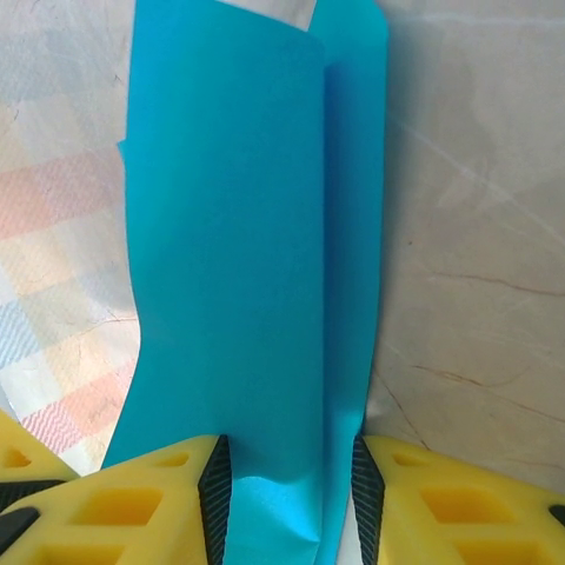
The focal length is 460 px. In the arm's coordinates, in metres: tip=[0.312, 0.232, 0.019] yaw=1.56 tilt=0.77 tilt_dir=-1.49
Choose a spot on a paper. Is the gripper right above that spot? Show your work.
Paper: pixel (231, 236)
Going straight down, the gripper lands at: (291, 458)
Error right in the picture ≈ -0.011 m
Error up in the picture ≈ 0.047 m
Picture right, in the arm's axes = (cos(yaw), sin(yaw)) = (cos(1.56), sin(1.56)) = (0.011, 1.000)
Picture up, in the arm's axes = (-sin(yaw), cos(yaw)) = (-1.000, 0.011)
Move = error right · picture right + error up · picture up = -0.011 · (0.011, 1.000) + 0.047 · (-1.000, 0.011) = (-0.047, -0.010) m
Goal = tip + move = (0.312, 0.232) + (-0.047, -0.010) = (0.265, 0.222) m
Distance to move = √((-0.047)² + (-0.010)²) = 0.048 m
Lined up (within 0.02 m)? 0.048 ≥ 0.02, so no
